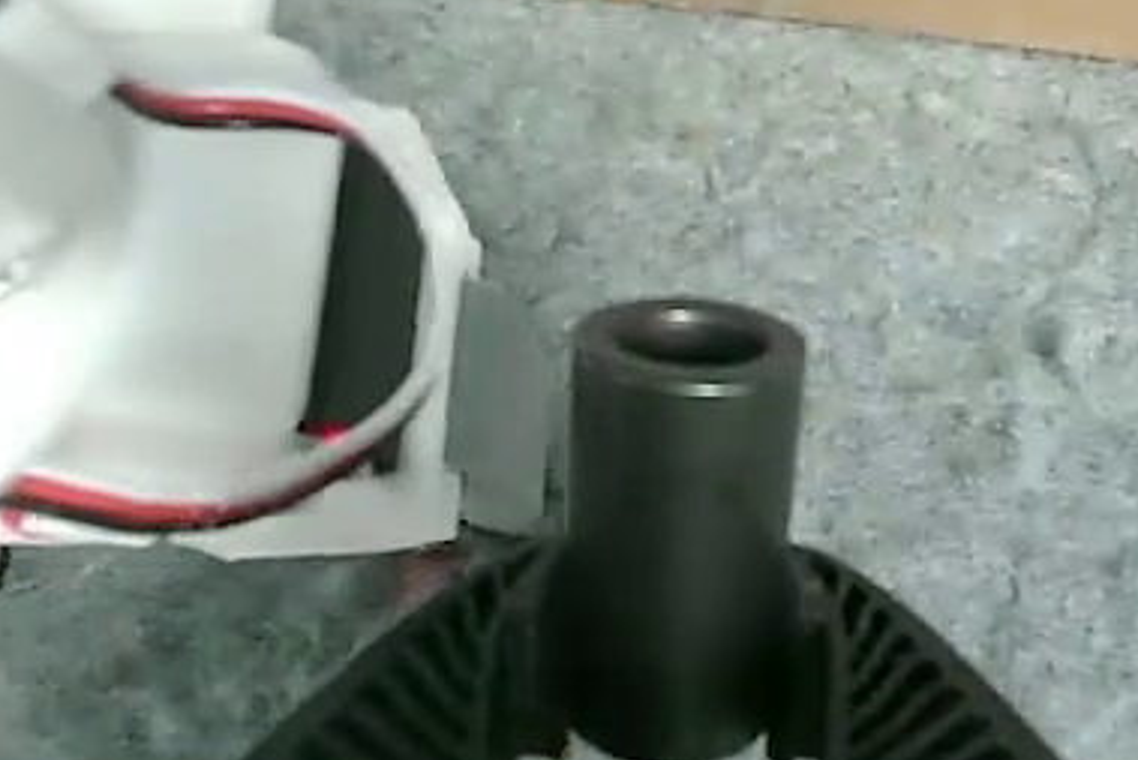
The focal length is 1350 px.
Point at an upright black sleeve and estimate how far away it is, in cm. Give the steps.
Location: (677, 509)
Edges: (564, 530), (786, 535)
Size in the image = √((786 - 564)² + (535 - 530)²) = 222 px
Actual size ≈ 1.7 cm
Distance from the camera = focal length × actual size / size in the image = 1350 × 1.7 / 222 = 10.3 cm
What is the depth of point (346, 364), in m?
0.145
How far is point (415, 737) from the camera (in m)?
0.093
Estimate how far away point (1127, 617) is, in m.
0.213
